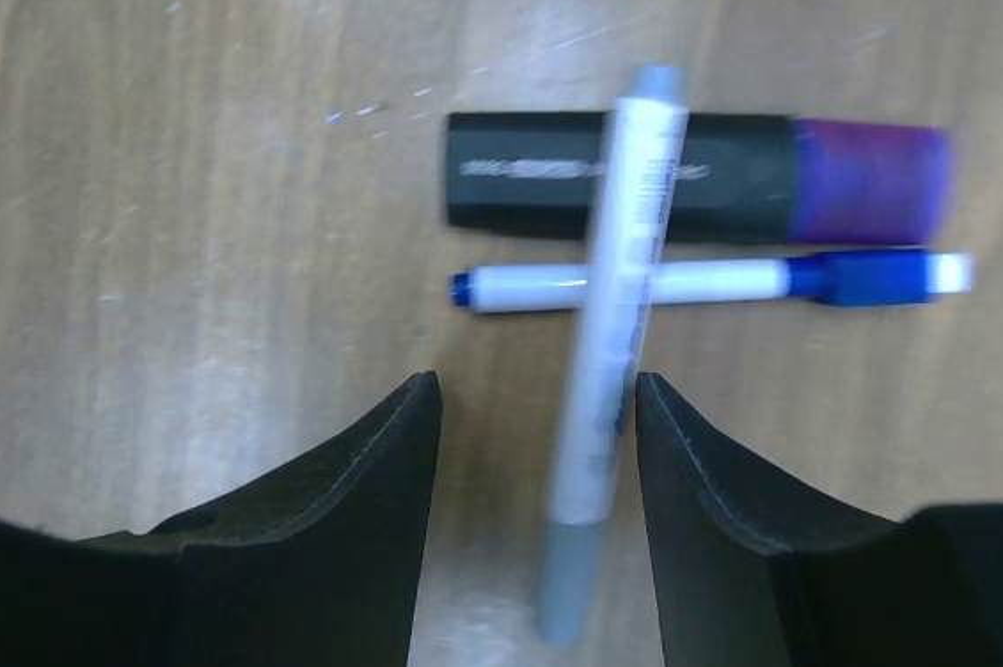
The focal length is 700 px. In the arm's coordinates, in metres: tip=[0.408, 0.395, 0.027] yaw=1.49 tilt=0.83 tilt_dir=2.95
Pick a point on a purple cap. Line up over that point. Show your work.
Purple cap: at (868, 183)
Going straight down, the gripper lands at: (532, 383)
Error right in the picture ≈ 0.070 m
Error up in the picture ≈ 0.043 m
Picture right, in the arm's axes = (cos(yaw), sin(yaw)) = (cos(1.49), sin(1.49)) = (0.081, 0.997)
Picture up, in the arm's axes = (-sin(yaw), cos(yaw)) = (-0.997, 0.081)
Move = error right × picture right + error up × picture up = 0.070 × (0.081, 0.997) + 0.043 × (-0.997, 0.081) = (-0.037, 0.073) m
Goal = tip + move = (0.408, 0.395) + (-0.037, 0.073) = (0.371, 0.468) m
Distance to move = √((-0.037)² + 0.073²) = 0.082 m
Lined up to begin with (within 0.02 m)? 0.082 ≥ 0.02, so no
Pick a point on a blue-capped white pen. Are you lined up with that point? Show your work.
Blue-capped white pen: at (702, 282)
Going straight down, the gripper lands at: (532, 383)
Error right in the picture ≈ 0.035 m
Error up in the picture ≈ 0.022 m
Picture right, in the arm's axes = (cos(yaw), sin(yaw)) = (cos(1.49), sin(1.49)) = (0.081, 0.997)
Picture up, in the arm's axes = (-sin(yaw), cos(yaw)) = (-0.997, 0.081)
Move = error right × picture right + error up × picture up = 0.035 × (0.081, 0.997) + 0.022 × (-0.997, 0.081) = (-0.019, 0.037) m
Goal = tip + move = (0.408, 0.395) + (-0.019, 0.037) = (0.389, 0.432) m
Distance to move = √((-0.019)² + 0.037²) = 0.042 m
Lined up (within 0.02 m)? 0.042 ≥ 0.02, so no
